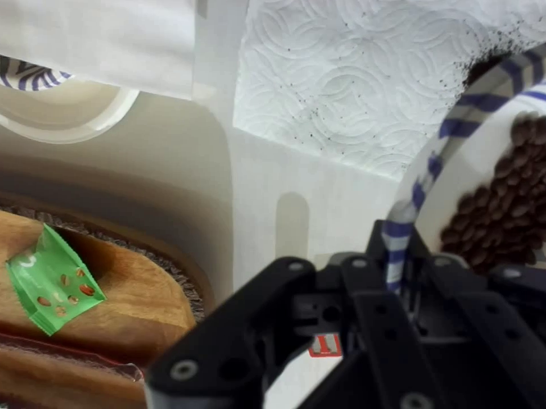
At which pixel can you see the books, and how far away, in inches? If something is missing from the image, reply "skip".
skip
